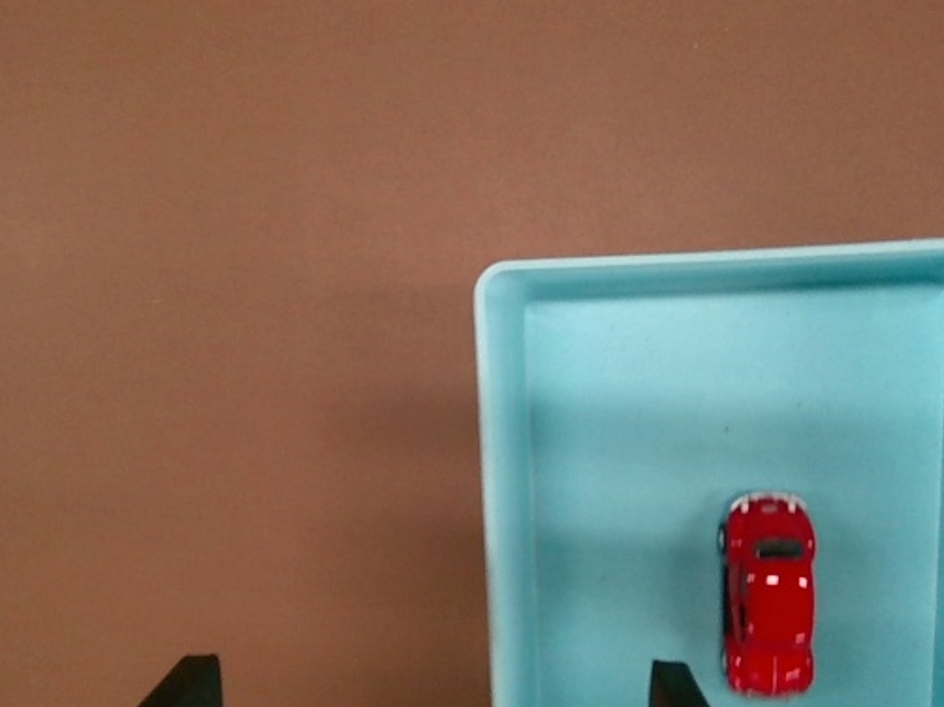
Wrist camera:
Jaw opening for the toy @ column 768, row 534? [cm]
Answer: 4 cm.
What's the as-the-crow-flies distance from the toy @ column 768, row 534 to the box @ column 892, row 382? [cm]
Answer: 11 cm.
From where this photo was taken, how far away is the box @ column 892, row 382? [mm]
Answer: 379 mm.
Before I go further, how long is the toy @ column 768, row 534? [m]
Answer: 0.10 m.
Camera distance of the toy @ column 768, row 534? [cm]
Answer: 37 cm.
